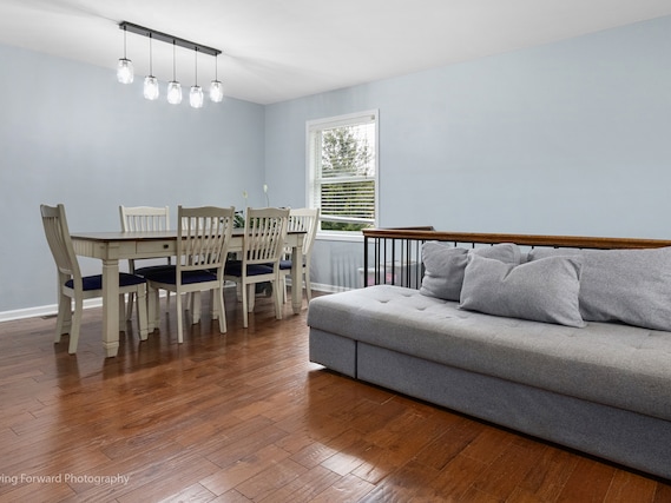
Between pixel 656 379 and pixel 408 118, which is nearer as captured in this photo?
pixel 656 379

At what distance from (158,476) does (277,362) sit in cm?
134

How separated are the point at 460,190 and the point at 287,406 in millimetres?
2934

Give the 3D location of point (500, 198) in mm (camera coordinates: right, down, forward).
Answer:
(1565, -502, 4145)

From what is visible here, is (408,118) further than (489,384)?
Yes

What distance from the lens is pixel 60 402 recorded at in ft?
7.90

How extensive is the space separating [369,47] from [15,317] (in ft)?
13.5

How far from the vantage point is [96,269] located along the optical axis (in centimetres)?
477

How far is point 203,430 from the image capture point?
2102mm

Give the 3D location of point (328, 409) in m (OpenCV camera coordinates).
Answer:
(-0.04, 0.82, 2.32)

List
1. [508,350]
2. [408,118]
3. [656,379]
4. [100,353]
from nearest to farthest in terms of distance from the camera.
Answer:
[656,379], [508,350], [100,353], [408,118]

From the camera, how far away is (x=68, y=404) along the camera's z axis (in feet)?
7.80

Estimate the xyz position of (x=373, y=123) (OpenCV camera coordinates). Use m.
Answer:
(0.45, -1.51, 5.20)

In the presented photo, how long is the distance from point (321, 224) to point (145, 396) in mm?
3768

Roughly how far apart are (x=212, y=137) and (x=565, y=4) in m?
4.15

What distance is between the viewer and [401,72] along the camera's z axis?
15.5 feet

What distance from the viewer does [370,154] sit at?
5.28m

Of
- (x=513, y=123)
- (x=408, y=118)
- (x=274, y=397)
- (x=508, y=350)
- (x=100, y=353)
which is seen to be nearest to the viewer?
(x=508, y=350)

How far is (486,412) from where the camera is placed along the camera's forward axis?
2.11 meters

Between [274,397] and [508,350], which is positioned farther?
[274,397]

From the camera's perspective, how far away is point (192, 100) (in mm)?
4077

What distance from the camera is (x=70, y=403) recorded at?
2.39 metres

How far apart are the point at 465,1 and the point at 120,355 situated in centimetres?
347
